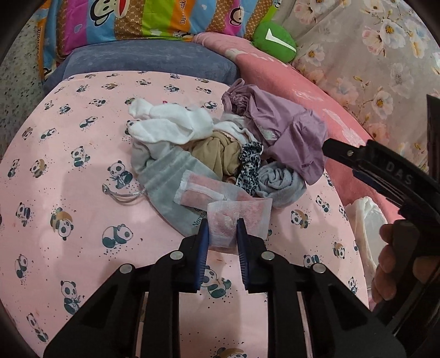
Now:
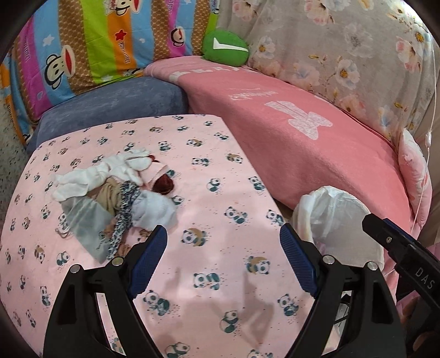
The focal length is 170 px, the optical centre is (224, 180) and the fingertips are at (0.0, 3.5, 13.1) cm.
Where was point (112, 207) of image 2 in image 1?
[222, 170]
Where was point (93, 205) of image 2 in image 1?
[191, 161]
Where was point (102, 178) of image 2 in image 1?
[211, 129]
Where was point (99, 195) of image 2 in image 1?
[202, 150]
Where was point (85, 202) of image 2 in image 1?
[179, 155]
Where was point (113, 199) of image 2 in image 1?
[227, 160]
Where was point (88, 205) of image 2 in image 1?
[184, 159]
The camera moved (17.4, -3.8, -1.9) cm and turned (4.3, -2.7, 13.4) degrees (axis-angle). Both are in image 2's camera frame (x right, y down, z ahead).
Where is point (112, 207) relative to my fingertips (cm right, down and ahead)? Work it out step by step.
Same point in image 1: (222, 170)
Lens distortion: too large to triangulate
Estimated depth ~ 21.3 cm
Right of the camera ~ -16.8 cm
Down from the camera ~ 4.1 cm
Offset = (right, down, depth) - fingertips = (-16.8, 4.1, 21.3) - (0.0, 3.5, 13.1) = (-16.8, 0.6, 8.2) cm
Between the fingers? no
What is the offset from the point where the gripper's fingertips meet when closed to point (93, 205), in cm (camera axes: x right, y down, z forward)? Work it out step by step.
Same point in image 1: (191, 161)
Lens distortion: too large to triangulate
Estimated depth ~ 20.6 cm
Right of the camera ~ -20.4 cm
Down from the camera ~ 3.9 cm
Offset = (right, down, depth) - fingertips = (-20.4, 3.9, 20.6) - (0.0, 3.5, 13.1) = (-20.4, 0.4, 7.5) cm
Between the fingers? no
